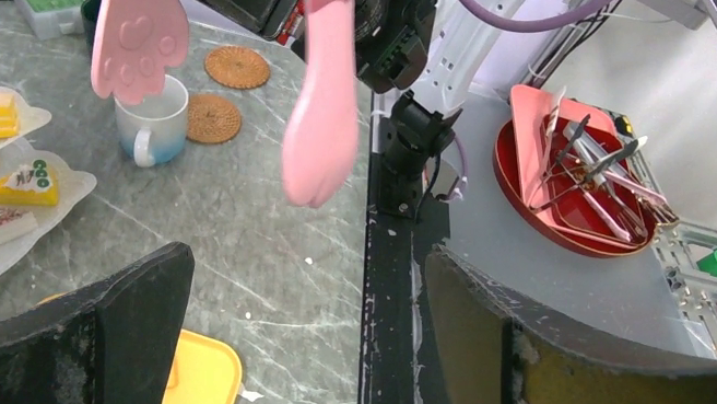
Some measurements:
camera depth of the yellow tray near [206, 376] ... 48.2 cm
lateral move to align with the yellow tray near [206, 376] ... left 11.7 cm
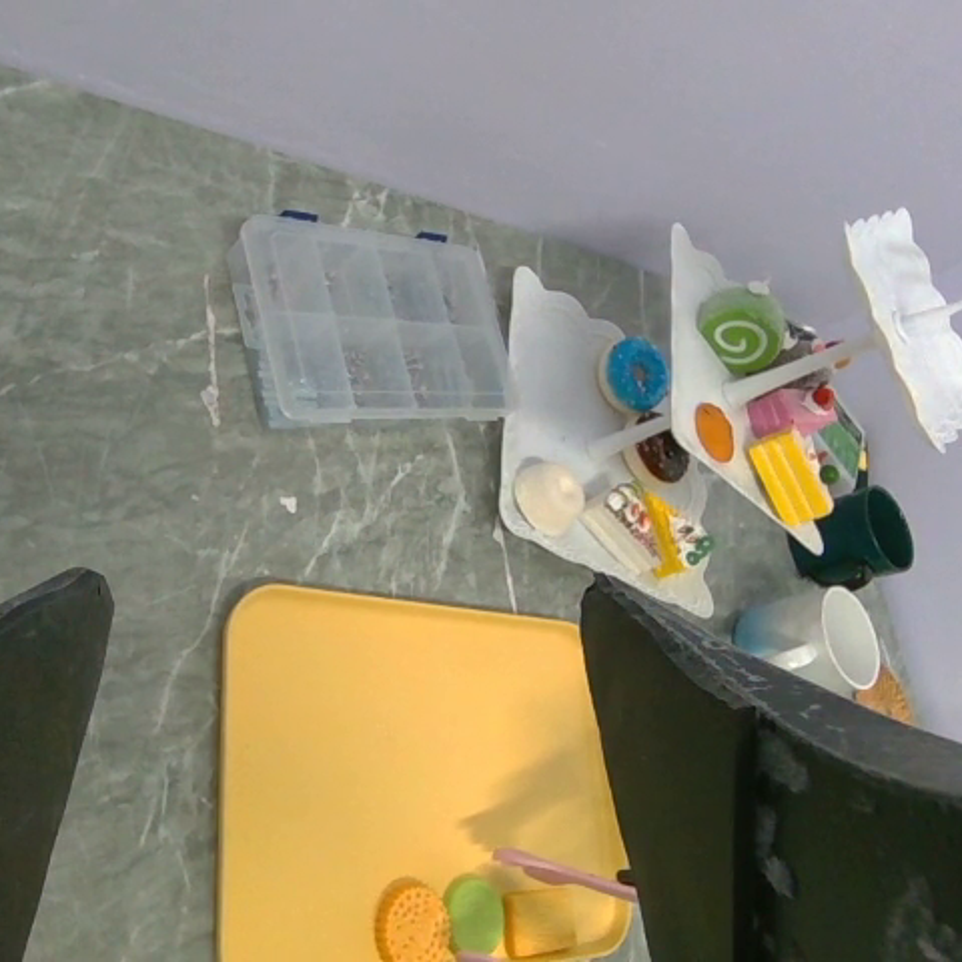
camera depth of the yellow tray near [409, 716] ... 54.2 cm
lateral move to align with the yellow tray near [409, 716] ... right 2.7 cm
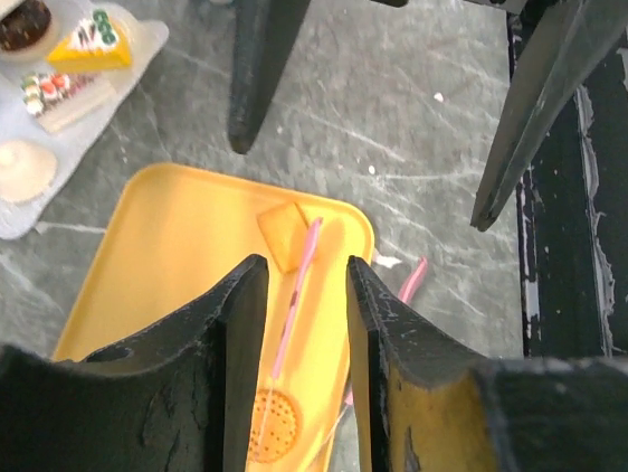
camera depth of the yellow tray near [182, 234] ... 41.5 cm
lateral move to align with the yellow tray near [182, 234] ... left 11.8 cm
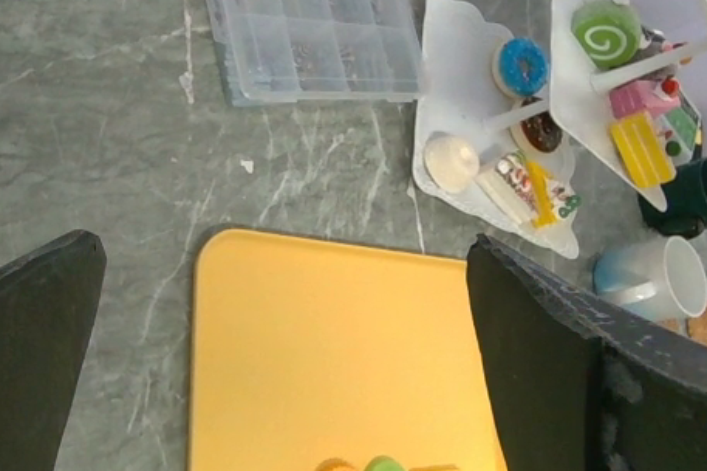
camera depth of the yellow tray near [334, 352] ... 52.8 cm
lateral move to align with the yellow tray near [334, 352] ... right 2.6 cm
